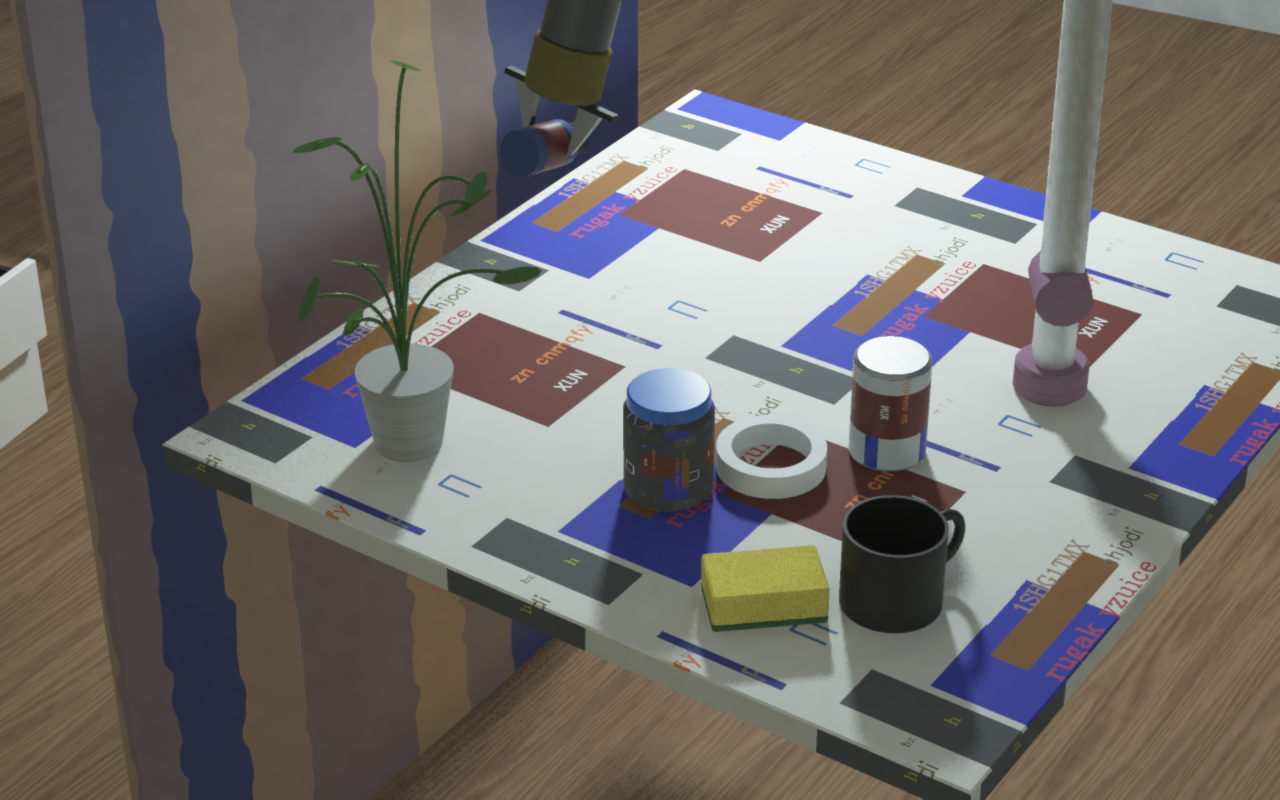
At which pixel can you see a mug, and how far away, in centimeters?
(903, 578), 211.2 centimeters

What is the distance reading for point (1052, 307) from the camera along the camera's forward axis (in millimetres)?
2383

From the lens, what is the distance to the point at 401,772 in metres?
3.138

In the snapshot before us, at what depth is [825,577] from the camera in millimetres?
2152

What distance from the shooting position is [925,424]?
2.337 m

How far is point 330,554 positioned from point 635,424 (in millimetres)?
715

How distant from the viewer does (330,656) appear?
2.920m

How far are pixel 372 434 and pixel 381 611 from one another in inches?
25.86

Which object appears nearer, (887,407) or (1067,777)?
(887,407)

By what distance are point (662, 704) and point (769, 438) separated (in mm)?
942

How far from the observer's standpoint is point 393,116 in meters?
2.691

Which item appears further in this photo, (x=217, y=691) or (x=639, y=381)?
(x=217, y=691)

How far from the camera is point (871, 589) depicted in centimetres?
212.5

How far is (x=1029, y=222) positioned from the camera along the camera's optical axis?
108.38 inches

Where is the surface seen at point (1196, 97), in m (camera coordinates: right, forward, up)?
(1.064, 4.737, 0.578)

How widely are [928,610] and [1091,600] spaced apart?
15.3 cm

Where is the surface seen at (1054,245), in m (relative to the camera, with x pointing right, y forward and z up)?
(0.395, 2.361, 0.147)
